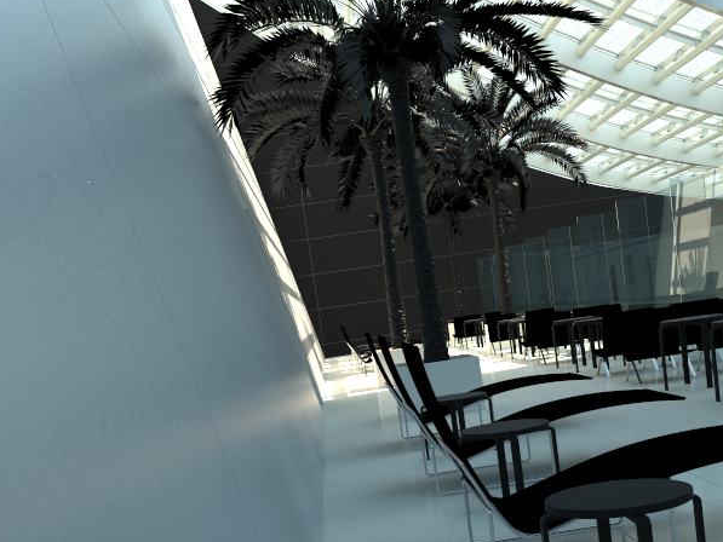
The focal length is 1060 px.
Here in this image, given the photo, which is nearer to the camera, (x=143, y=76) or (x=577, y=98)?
(x=143, y=76)

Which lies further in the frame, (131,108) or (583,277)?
(583,277)

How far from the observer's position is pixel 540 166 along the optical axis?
37731mm

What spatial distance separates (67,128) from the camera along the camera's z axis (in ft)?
10.6

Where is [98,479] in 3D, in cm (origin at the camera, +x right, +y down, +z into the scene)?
(-50, 39, 197)

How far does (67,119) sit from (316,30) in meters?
31.7

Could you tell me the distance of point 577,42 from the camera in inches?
1012

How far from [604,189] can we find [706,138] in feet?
27.9

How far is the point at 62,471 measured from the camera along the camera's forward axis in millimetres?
1772

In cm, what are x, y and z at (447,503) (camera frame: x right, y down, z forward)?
(57, 154, 689)

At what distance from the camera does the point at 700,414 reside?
950 cm

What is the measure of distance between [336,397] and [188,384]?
47.8ft

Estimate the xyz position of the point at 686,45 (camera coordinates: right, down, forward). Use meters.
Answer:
(6.99, -4.77, 23.79)

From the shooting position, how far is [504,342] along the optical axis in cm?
2608

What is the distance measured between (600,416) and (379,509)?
402 centimetres

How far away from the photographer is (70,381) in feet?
6.80

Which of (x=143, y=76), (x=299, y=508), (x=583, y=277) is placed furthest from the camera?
(x=583, y=277)

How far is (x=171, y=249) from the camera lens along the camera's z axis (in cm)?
460

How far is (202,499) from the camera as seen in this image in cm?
296

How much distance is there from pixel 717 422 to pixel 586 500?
541 cm

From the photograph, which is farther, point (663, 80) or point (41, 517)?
point (663, 80)

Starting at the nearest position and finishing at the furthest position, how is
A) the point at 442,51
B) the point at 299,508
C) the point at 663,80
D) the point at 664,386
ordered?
1. the point at 299,508
2. the point at 442,51
3. the point at 664,386
4. the point at 663,80

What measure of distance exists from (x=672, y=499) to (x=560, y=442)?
5.38 m
